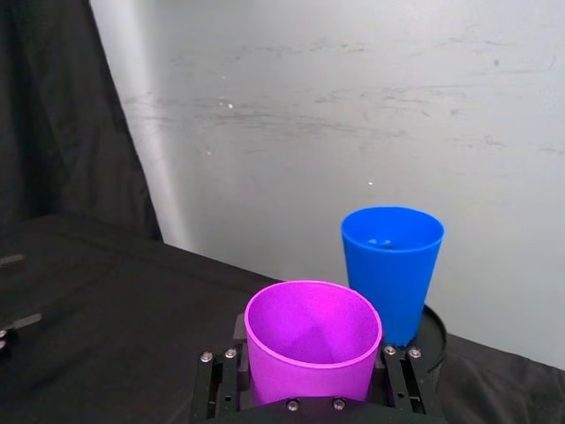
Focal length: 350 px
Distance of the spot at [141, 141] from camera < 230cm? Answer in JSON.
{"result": true}
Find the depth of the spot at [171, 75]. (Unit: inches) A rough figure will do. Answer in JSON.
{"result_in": 32}
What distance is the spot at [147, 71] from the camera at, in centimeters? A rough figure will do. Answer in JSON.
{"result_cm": 86}
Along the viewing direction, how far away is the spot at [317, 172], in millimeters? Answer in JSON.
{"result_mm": 710}
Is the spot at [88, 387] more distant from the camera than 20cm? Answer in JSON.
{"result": true}
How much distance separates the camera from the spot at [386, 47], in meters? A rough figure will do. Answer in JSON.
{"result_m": 0.55}
